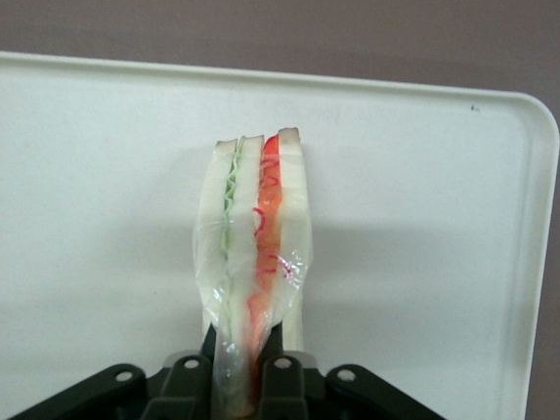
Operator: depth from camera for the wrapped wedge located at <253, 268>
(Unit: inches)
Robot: It's 5.4 in away.
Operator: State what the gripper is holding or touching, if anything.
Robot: The gripper is holding a sandwich in clear plastic wrap between its black fingers.
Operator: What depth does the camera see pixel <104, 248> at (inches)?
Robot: Around 9.1 in.
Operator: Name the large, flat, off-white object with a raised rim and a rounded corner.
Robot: A tray.
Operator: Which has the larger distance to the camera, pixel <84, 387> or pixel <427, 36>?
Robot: My answer is pixel <427, 36>.
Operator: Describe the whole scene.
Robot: A black gripper reaches in from the bottom of the photo, holding a plastic-wrapped sandwich with white layers and green and orange-red fillings. Behind it is an otherwise empty off-white tray with a raised rim, resting on a plain brownish-grey surface.
